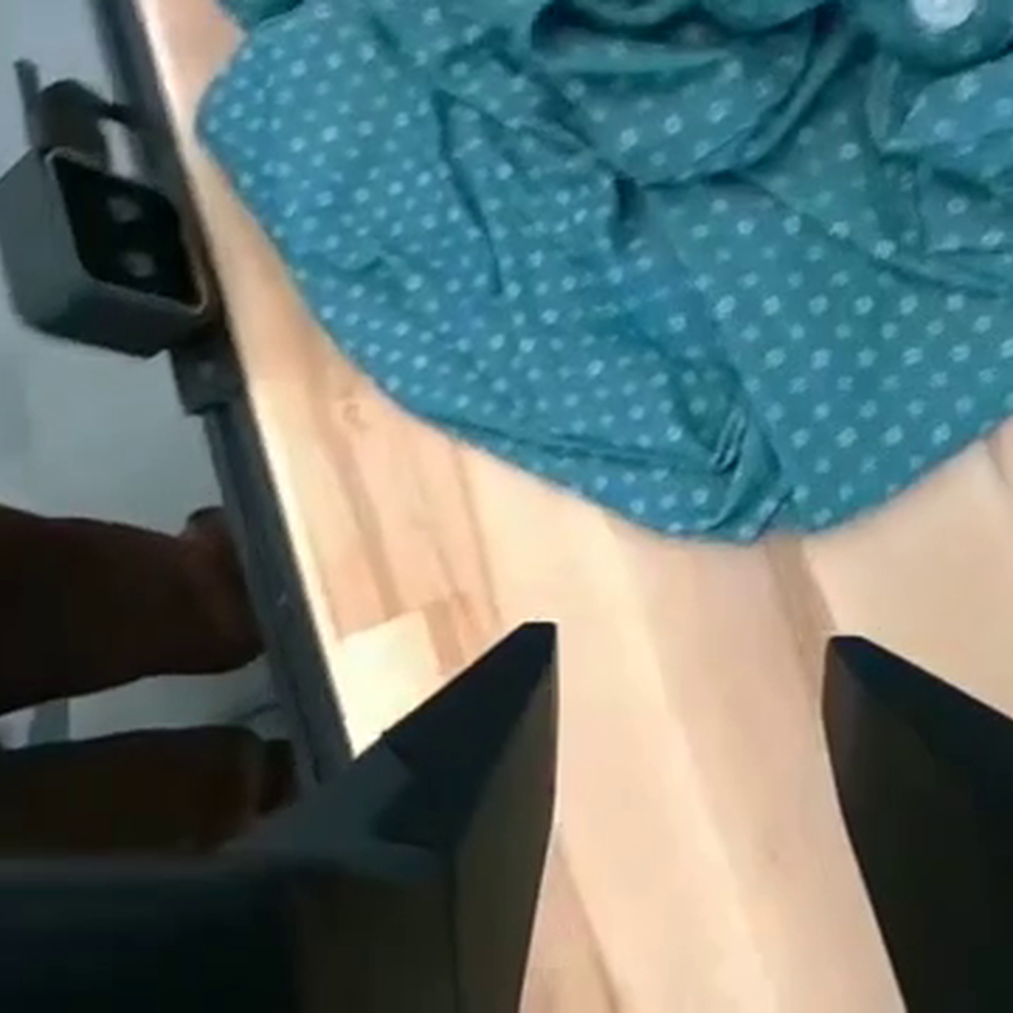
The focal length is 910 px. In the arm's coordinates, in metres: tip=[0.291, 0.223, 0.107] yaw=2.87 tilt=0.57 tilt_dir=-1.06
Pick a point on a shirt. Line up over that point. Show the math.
Shirt: at (837, 254)
Going straight down, the gripper lands at: (854, 609)
Gap right in the picture ~ -0.002 m
Gap up in the picture ~ 0.081 m
Picture right, in the arm's axes = (cos(yaw), sin(yaw)) = (cos(2.87), sin(2.87)) = (-0.963, 0.268)
Picture up, in the arm's axes = (-sin(yaw), cos(yaw)) = (-0.268, -0.963)
Move = gap right * picture right + gap up * picture up = -0.002 * (-0.963, 0.268) + 0.081 * (-0.268, -0.963) = (-0.020, -0.079) m
Target = tip + move = (0.291, 0.223) + (-0.020, -0.079) = (0.271, 0.144) m
Length of the move = sqrt((-0.020)**2 + (-0.079)**2) = 0.081 m
Lined up already (within 0.02 m)? 0.081 >= 0.02, so no
